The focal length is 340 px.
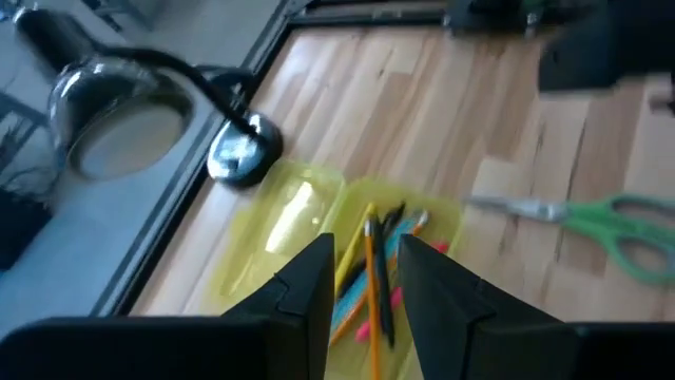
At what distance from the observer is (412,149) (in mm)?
440

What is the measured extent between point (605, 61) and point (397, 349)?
31.2cm

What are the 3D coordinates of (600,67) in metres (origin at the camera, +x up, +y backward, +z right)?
(0.042, -0.111, 0.086)

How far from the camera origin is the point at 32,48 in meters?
0.30

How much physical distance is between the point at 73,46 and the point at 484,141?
1.404ft

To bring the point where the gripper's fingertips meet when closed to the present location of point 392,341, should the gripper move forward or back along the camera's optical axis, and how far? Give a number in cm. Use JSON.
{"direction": "forward", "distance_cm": 23.7}

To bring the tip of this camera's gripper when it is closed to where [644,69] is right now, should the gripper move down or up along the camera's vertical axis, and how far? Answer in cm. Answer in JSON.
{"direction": "up", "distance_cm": 5.8}

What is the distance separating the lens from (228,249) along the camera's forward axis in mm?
490

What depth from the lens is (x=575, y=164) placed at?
0.35 metres

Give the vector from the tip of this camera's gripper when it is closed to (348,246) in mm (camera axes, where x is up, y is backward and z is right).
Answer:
(-45, -302, 0)

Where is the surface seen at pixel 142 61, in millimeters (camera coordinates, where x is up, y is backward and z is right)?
(120, -310, -181)

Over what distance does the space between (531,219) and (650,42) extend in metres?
0.28

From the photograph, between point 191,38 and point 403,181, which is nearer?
point 403,181

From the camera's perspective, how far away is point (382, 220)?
1.341 feet

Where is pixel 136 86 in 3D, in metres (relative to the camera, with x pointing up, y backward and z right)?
(0.089, -0.283, -0.170)

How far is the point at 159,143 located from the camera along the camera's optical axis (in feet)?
1.08

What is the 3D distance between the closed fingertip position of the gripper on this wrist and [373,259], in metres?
0.28

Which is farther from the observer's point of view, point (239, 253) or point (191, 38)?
point (191, 38)

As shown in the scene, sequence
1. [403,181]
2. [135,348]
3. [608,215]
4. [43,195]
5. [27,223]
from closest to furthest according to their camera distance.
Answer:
[135,348], [608,215], [403,181], [27,223], [43,195]

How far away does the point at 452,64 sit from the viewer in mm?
472

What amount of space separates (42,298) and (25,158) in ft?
3.84

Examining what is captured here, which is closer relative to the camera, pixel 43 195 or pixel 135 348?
pixel 135 348

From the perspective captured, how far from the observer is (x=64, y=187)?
253.0 cm

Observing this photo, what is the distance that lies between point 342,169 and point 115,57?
28.0 cm

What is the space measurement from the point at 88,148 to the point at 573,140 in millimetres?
468

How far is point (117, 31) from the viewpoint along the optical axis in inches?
130.75

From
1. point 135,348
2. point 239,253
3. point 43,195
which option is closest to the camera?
point 135,348
